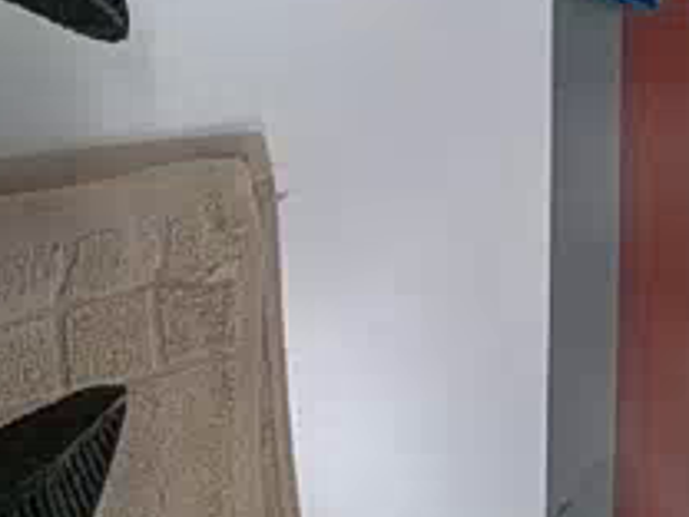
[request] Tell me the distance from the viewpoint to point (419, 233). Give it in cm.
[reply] 32.8 cm
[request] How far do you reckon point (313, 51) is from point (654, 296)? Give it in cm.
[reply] 231.3 cm
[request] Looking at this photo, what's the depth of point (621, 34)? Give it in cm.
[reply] 189.7 cm
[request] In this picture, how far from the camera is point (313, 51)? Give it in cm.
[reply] 27.2 cm
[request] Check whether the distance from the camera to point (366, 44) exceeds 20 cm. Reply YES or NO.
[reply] YES
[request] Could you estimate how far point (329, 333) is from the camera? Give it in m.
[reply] 0.307 m
